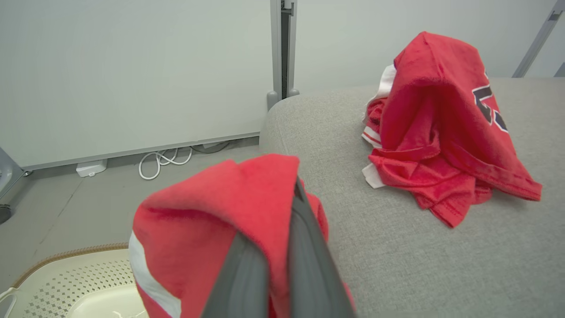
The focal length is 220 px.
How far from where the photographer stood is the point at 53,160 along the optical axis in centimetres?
73.1

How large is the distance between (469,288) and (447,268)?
0.021m

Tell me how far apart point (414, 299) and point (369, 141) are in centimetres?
18.2

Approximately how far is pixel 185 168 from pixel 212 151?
125 mm

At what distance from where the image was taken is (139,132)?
0.742m

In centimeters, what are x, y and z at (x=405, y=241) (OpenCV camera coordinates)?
(12.3, 8.3, 20.8)

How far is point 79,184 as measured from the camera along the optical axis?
0.754 m

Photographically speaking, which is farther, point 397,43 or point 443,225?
point 397,43

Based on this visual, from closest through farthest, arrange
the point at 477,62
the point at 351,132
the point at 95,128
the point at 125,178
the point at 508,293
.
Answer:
the point at 508,293, the point at 477,62, the point at 351,132, the point at 95,128, the point at 125,178

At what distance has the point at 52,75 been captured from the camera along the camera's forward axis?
570 millimetres

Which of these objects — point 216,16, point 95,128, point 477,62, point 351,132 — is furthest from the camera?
point 95,128

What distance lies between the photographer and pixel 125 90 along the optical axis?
25.36 inches

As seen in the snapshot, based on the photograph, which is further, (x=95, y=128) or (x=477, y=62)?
(x=95, y=128)

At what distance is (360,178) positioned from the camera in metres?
0.269

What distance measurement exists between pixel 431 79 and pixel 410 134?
67 millimetres

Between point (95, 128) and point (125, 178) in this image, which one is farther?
point (125, 178)

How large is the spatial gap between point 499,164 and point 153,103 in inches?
32.00

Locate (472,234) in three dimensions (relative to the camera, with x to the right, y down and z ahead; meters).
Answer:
(0.191, 0.078, 0.206)

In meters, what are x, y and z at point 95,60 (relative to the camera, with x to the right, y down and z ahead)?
(-0.514, -0.267, 0.575)

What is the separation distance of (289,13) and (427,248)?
2.150 ft

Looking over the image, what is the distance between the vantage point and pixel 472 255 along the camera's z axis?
19.2 centimetres

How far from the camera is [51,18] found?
0.492 meters

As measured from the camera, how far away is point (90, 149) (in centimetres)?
74.0
